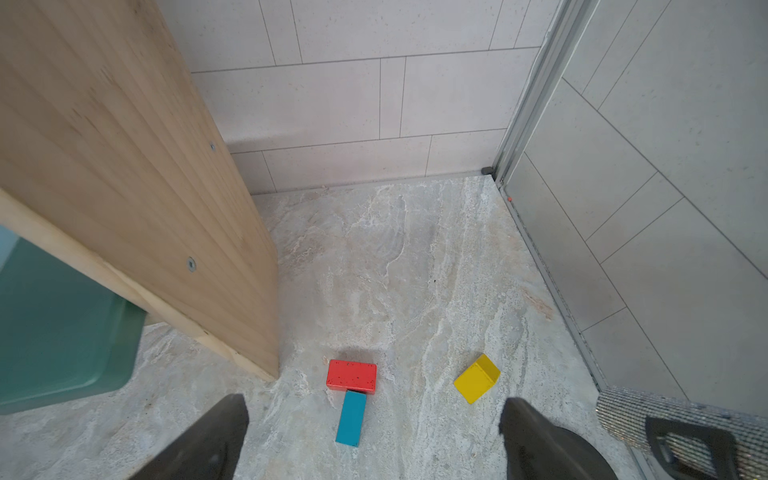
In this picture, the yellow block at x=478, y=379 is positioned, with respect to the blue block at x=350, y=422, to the right.
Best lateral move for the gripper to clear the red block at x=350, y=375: right.
